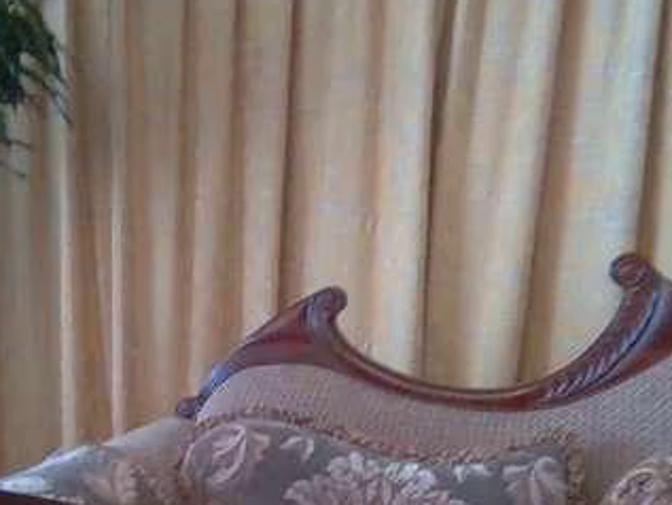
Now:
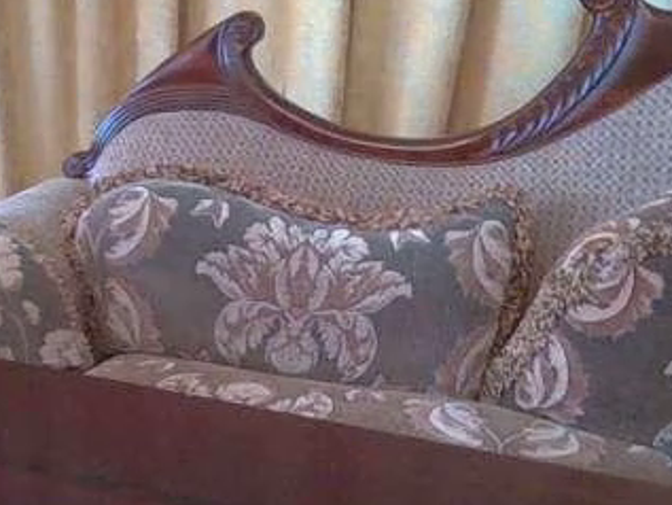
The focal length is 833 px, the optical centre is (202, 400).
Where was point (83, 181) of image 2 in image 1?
[191, 420]
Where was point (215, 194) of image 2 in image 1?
[302, 432]
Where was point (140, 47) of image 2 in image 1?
[245, 315]
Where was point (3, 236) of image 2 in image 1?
[122, 462]
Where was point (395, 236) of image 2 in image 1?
[459, 470]
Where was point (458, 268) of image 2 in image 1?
[516, 498]
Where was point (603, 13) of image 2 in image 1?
[631, 288]
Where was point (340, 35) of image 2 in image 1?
[416, 304]
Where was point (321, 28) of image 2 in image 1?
[400, 299]
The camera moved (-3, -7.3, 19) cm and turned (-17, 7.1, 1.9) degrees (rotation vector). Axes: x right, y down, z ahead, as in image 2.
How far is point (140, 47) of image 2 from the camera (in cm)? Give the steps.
Match in image 1: (245, 315)
Lens distortion: small
With the camera's turn undone = (245, 315) rotated by (17, -7.1, -1.9) degrees = (133, 49)
Shift in x = 133 - 140 = -7 px, too small to triangulate
Estimated depth ≈ 201.8 cm
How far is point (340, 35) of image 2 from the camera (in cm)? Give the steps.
Match in image 1: (416, 304)
Lens distortion: small
With the camera's turn undone = (416, 304) rotated by (17, -7.1, -1.9) degrees = (314, 36)
Shift in x = 314 - 340 = -26 px
Pixels from centre = 314 - 202 = 112 px
Depth = (focal length · move right - pixels from centre · move ahead) / shift = (833 · (-3) - 112 · 19) / (-26) = (-2499 - 2128) / (-26) = -4627 / (-26) = 178.0 cm
